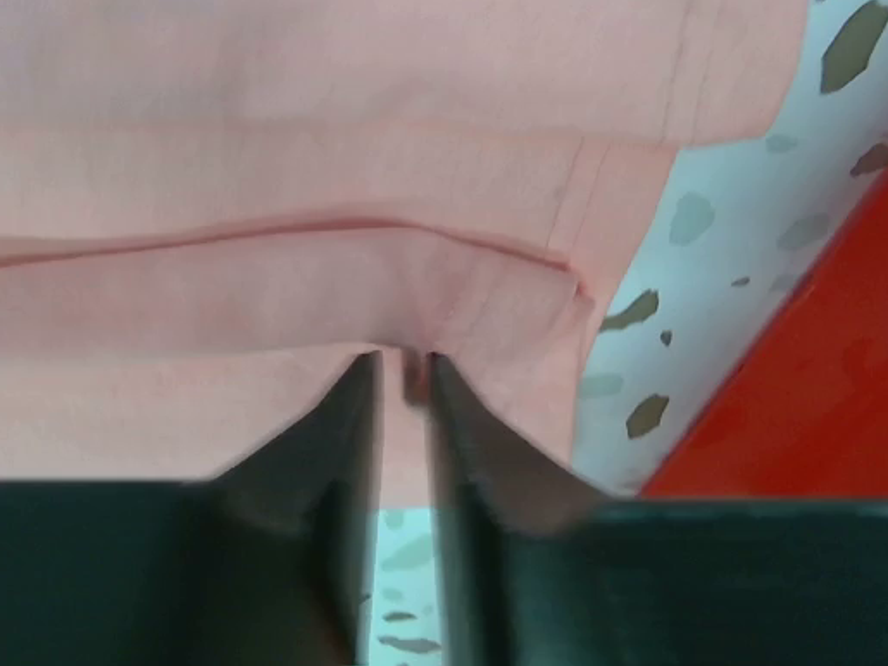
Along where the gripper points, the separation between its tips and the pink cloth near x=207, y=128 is 2.9 centimeters.
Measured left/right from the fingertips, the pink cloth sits 3.8 centimeters to the left.
